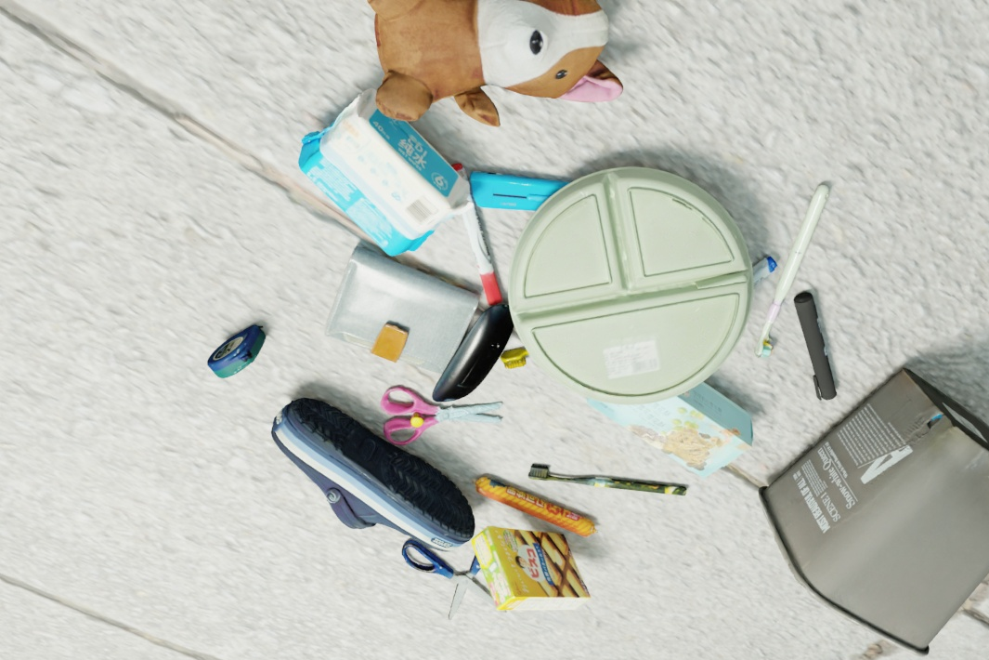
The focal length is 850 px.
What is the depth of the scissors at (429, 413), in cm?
92.2
